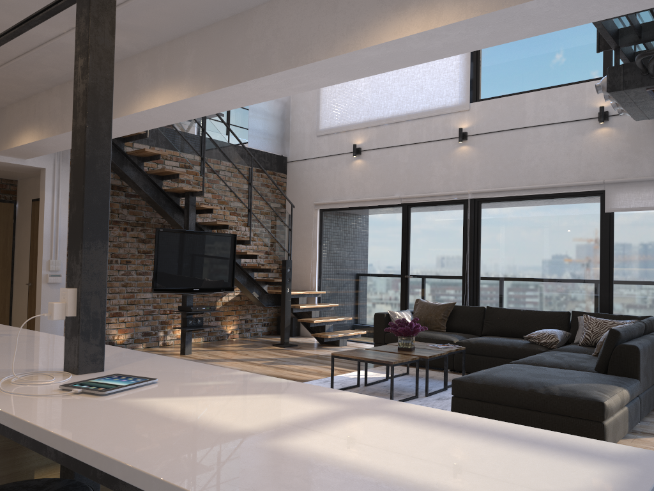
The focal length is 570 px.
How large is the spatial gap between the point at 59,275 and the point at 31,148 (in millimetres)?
1568

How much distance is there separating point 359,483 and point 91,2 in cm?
183

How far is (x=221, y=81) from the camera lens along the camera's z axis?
11.8 feet

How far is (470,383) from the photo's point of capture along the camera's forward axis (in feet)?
12.7

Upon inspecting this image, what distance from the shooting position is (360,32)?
2.92m

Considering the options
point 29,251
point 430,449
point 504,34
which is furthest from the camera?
point 29,251

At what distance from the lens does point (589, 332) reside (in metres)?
5.58

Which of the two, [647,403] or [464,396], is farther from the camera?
[647,403]

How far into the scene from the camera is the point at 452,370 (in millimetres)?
6211

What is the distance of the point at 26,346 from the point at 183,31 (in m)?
2.32

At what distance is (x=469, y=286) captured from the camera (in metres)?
7.36

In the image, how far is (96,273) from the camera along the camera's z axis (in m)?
1.99

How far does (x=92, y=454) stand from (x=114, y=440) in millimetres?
70

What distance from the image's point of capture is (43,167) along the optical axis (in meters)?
6.41

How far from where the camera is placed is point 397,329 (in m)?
5.11

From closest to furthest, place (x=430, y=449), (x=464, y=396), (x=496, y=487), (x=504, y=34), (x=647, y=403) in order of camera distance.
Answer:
1. (x=496, y=487)
2. (x=430, y=449)
3. (x=504, y=34)
4. (x=464, y=396)
5. (x=647, y=403)

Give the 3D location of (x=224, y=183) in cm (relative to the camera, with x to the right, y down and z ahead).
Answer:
(-130, -90, 717)

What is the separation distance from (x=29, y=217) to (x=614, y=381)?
280 inches

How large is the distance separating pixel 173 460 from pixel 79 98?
55.8 inches

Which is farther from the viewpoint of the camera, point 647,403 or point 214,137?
point 214,137

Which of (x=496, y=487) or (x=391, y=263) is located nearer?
(x=496, y=487)

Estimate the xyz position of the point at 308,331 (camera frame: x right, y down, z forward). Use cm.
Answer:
(-30, 123, 906)

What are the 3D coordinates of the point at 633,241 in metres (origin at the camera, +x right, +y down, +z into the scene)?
(3.36, -0.13, 6.22)
